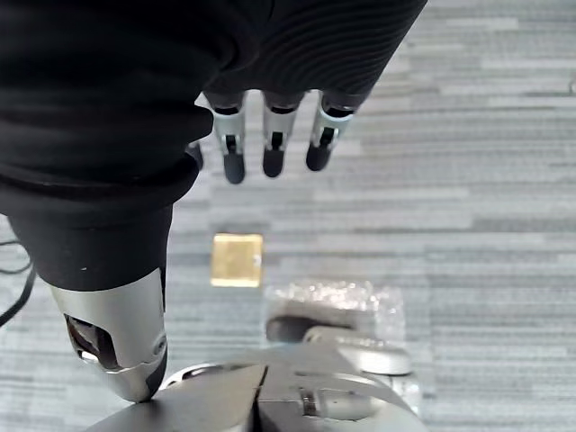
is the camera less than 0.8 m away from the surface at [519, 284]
Yes
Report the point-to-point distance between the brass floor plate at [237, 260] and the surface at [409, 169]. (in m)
0.453 m
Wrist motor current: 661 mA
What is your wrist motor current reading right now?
661 mA
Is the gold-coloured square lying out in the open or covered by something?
Out in the open
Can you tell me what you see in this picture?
My black and silver robotic fingers are above a grey streaked surface, with a small gold-coloured square and some shiny clear material lying below.
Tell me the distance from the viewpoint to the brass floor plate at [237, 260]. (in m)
0.616 m
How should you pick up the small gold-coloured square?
Grip it gently by opposite edges.
